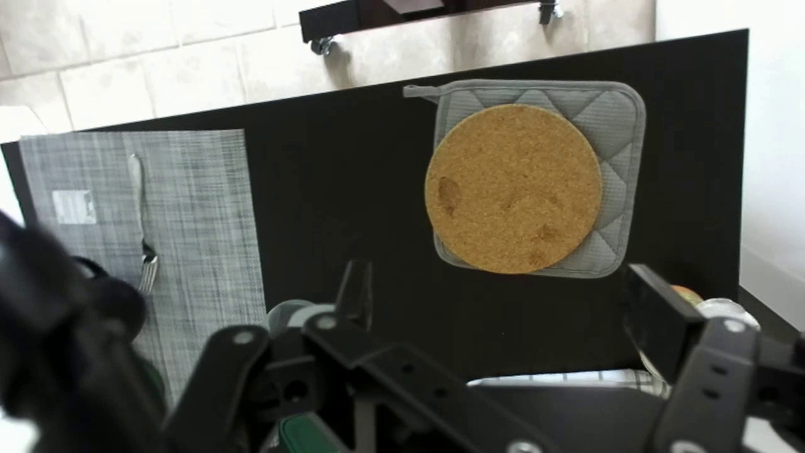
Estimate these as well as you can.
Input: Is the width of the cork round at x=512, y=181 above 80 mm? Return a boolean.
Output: True
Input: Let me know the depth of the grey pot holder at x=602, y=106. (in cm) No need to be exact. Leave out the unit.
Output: 45
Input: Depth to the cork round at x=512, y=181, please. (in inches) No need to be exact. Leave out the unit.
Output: 19
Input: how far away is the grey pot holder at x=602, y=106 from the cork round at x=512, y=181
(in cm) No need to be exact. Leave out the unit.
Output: 11
